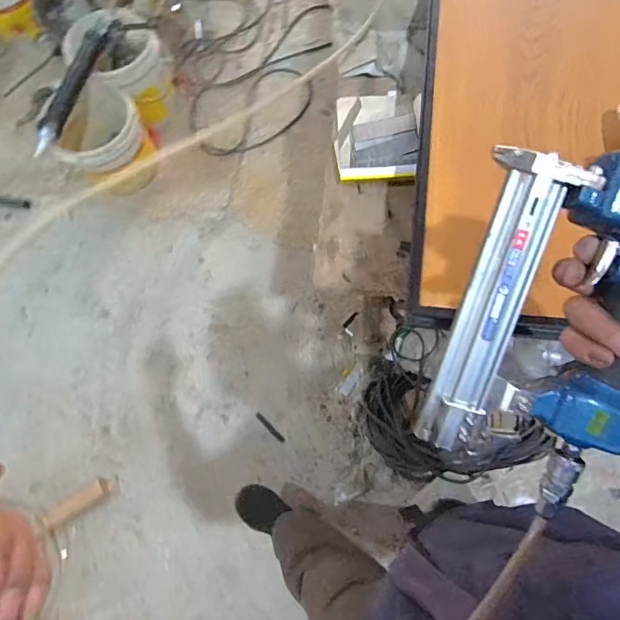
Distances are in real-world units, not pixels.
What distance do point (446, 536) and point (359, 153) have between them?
21.40 inches

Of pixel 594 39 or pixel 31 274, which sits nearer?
pixel 594 39

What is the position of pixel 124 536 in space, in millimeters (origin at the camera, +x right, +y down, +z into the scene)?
(-545, 677, 1458)

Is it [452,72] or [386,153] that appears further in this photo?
[386,153]

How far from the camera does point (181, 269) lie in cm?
169.9

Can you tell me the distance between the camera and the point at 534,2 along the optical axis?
0.616 meters

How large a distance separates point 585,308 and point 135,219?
1.738 meters

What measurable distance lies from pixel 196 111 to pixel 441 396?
1.893m

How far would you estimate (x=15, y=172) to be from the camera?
1881 mm

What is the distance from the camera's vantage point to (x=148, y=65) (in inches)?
64.35

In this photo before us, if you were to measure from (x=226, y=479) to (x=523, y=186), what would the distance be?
136.4cm

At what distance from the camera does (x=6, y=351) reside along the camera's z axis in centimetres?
164.4

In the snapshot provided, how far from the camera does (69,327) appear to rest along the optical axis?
5.438 ft

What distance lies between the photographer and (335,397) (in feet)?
4.841

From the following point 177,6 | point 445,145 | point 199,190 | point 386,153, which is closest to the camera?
point 445,145

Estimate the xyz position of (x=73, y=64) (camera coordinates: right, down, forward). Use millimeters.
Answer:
(-726, -762, 1535)

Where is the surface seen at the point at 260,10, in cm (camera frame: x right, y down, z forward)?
(-19.8, -124.1, 197.2)

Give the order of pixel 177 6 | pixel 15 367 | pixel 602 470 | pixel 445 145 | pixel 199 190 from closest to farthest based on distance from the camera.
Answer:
pixel 445 145 → pixel 602 470 → pixel 15 367 → pixel 199 190 → pixel 177 6

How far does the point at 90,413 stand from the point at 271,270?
73.5cm

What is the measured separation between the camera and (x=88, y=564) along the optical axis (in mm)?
1441

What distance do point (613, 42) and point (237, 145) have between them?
1.437 meters

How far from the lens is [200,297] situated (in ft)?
5.425

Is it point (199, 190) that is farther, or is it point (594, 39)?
point (199, 190)
